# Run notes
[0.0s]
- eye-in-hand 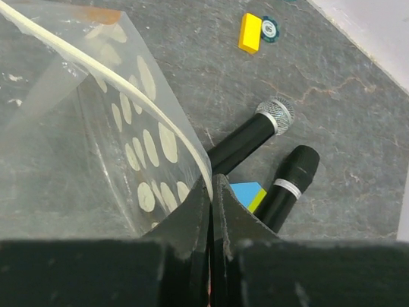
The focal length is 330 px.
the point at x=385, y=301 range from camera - 3.0 cm.
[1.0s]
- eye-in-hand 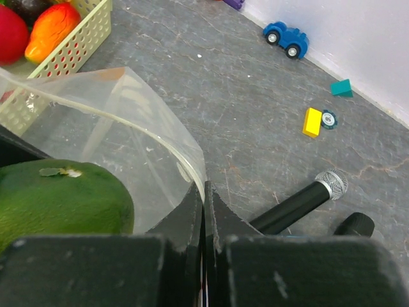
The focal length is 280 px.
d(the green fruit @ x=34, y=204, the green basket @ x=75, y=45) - 36.3 cm.
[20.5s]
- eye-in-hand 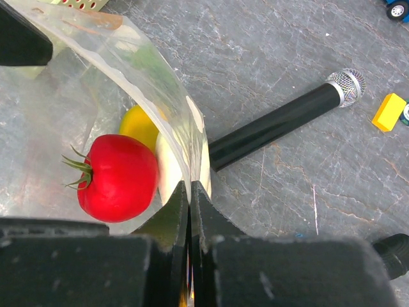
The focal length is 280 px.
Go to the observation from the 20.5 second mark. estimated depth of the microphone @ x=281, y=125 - 35.1 cm.
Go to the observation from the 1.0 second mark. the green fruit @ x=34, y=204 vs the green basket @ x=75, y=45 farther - The green basket.
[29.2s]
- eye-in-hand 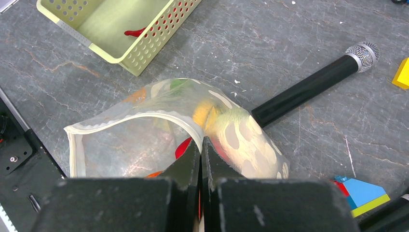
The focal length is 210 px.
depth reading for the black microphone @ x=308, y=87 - 34.5 cm.
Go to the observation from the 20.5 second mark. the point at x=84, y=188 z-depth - 23.5 cm.
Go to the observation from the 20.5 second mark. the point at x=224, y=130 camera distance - 37.1 cm.
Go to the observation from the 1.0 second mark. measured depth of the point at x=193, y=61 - 49.5 cm.
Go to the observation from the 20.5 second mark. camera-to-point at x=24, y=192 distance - 32.4 cm.
